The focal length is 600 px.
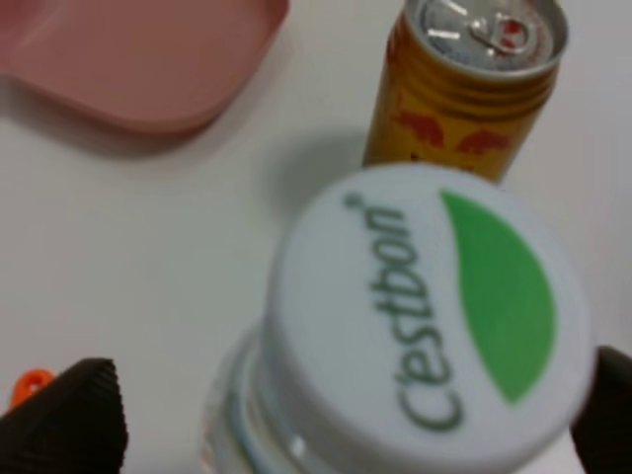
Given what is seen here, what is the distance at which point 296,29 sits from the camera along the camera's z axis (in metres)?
0.309

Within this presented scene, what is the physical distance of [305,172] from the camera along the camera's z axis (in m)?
0.260

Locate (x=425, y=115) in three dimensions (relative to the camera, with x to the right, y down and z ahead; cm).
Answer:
(3.4, -4.2, 19.9)

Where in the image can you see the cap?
(425,316)

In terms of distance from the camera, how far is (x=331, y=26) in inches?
12.40

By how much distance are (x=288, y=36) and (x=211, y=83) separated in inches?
2.10

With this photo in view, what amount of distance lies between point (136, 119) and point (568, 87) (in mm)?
216

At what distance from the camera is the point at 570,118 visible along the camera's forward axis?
30.0 centimetres

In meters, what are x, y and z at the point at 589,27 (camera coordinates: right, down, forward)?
(0.154, -0.123, 0.347)

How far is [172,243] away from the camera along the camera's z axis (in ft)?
0.751

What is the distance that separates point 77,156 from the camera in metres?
0.239

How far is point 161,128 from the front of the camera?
0.251m

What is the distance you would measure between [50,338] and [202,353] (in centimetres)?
4.8

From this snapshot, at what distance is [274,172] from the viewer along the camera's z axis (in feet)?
0.848

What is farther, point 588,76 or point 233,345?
point 588,76

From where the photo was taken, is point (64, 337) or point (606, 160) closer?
point (64, 337)

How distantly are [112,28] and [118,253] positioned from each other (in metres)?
0.127
